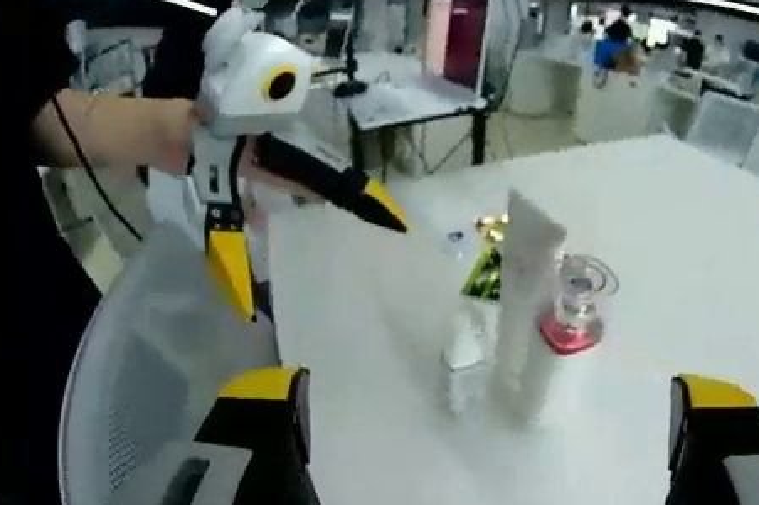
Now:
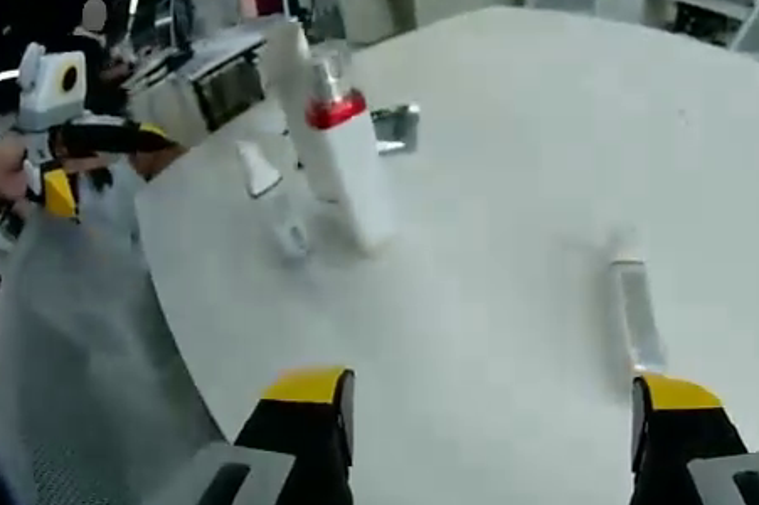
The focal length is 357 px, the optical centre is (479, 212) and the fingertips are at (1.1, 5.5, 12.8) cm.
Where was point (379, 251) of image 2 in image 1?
[543, 431]
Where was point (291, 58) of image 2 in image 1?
[538, 253]
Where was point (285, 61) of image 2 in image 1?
[530, 252]
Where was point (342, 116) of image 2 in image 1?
[583, 344]
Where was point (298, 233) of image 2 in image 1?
[474, 397]
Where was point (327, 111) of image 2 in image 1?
[567, 338]
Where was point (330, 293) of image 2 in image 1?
[487, 462]
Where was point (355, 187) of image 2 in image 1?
[556, 388]
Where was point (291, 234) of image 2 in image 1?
[467, 399]
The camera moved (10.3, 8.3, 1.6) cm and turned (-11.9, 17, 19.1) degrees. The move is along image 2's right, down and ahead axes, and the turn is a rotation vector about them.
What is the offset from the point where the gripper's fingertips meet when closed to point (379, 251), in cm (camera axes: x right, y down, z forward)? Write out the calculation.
In image 1: (543, 431)
Lens distortion: too large to triangulate
Depth ≈ 28.5 cm
Right of the camera ≈ -8.3 cm
Down from the camera ≈ 3.3 cm
Offset = (right, down, depth) - fingertips = (-8.3, 3.3, 28.5) - (1.1, 5.5, 12.8) = (-9.4, -2.2, 15.7) cm
Between the fingers? no
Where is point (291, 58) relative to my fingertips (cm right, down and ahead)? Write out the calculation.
In image 1: (538, 253)
Lens distortion: too large to triangulate
Depth ≈ 20.2 cm
Right of the camera ≈ -12.8 cm
Down from the camera ≈ -10.5 cm
Offset = (right, down, depth) - fingertips = (-12.8, -10.5, 20.2) - (1.1, 5.5, 12.8) = (-13.9, -16.0, 7.4) cm
Between the fingers? no
